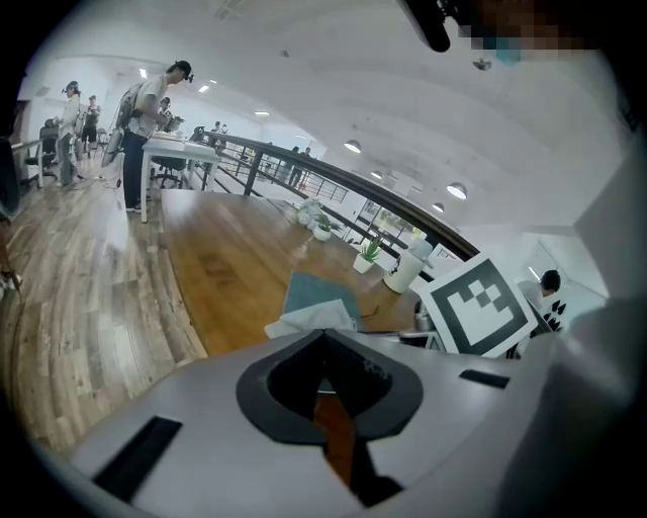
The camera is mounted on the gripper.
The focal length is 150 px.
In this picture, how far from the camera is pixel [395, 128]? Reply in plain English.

Relative to the camera, pixel [395, 128] sits at a depth of 300.6 centimetres.

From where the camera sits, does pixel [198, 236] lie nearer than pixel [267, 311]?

No.

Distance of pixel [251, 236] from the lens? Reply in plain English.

The z-distance from the camera to pixel [251, 236] is 35.6 centimetres.

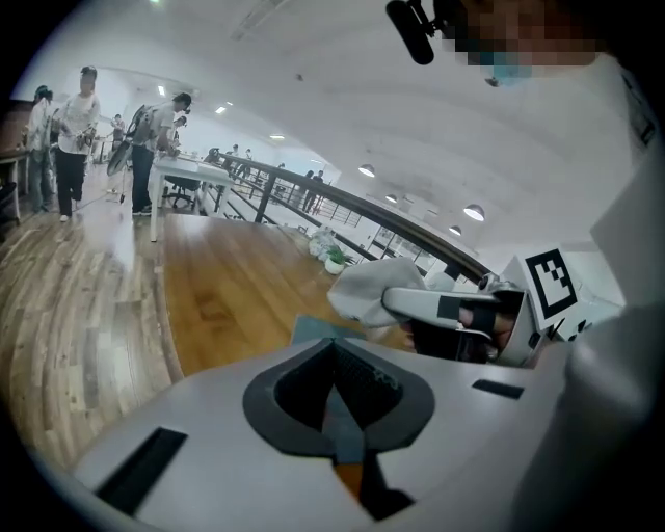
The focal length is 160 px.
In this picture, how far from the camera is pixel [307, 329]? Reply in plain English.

Relative to the camera, pixel [307, 329] sits at a depth of 25.1 centimetres.

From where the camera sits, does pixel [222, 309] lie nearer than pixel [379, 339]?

Yes.

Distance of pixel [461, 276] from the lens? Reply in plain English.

The z-distance from the camera to pixel [461, 276] is 50.4 centimetres.

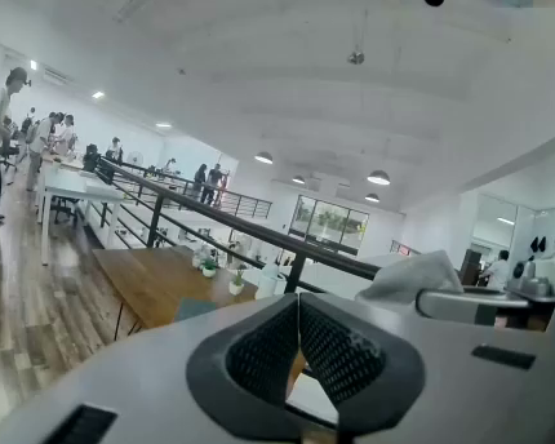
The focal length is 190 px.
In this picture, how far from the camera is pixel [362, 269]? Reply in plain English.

Relative to the camera, pixel [362, 269] sits at a depth of 85.3 centimetres.

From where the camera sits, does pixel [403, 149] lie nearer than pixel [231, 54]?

No.

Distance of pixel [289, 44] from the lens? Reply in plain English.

The z-distance from the camera to pixel [289, 44] is 218.8 centimetres.

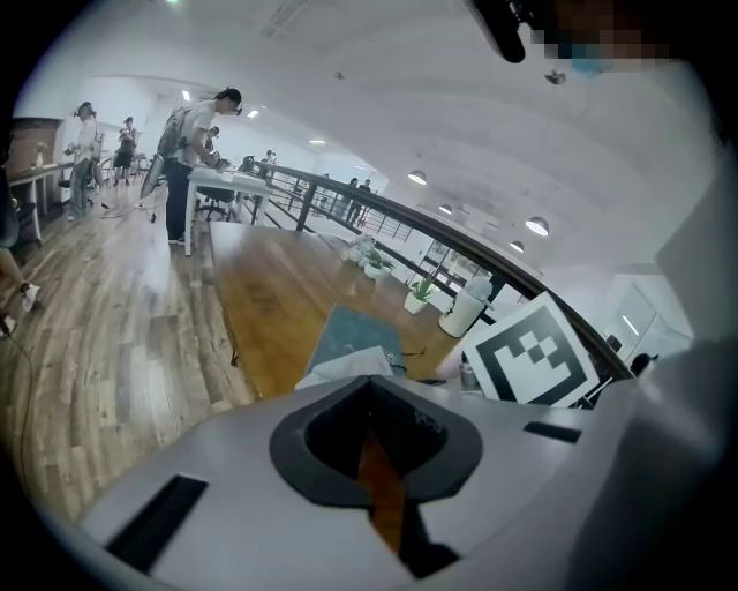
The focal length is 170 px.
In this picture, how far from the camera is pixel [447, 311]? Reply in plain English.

Relative to the camera, pixel [447, 311] sits at a depth of 46.6 centimetres.

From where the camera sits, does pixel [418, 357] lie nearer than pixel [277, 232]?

Yes.

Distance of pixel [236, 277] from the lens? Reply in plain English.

The z-distance from the camera to pixel [236, 277] is 29.1 centimetres.

